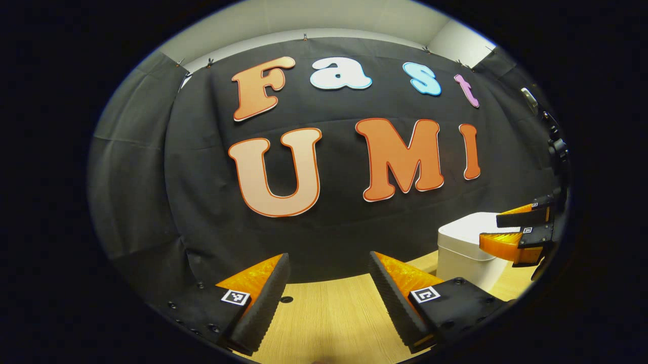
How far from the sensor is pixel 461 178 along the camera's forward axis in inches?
21.17

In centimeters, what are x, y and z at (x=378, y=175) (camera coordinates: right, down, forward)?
(17.3, -3.8, 50.2)

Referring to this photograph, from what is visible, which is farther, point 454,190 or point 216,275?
point 454,190

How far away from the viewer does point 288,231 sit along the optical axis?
499 mm

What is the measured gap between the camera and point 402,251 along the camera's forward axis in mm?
554

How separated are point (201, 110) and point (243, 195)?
38.1cm

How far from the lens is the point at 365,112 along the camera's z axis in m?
0.463

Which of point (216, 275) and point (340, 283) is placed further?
point (340, 283)

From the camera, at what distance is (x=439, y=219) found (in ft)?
1.796

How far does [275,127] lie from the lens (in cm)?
45.1

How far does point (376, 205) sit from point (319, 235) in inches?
8.74

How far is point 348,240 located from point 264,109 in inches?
22.22

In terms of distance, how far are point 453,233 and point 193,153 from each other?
2.675ft

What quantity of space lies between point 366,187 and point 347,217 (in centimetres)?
12.6

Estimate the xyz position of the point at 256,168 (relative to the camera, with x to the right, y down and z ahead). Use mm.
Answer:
(-206, -60, 460)

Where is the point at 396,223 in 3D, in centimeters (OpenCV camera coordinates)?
(25.9, 15.7, 53.4)

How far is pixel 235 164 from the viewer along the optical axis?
0.459m

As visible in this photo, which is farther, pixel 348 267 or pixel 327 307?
pixel 348 267

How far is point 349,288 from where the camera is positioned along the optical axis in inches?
19.61

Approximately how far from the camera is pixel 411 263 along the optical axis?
57.0 cm

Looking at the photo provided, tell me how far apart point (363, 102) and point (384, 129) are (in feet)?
0.407
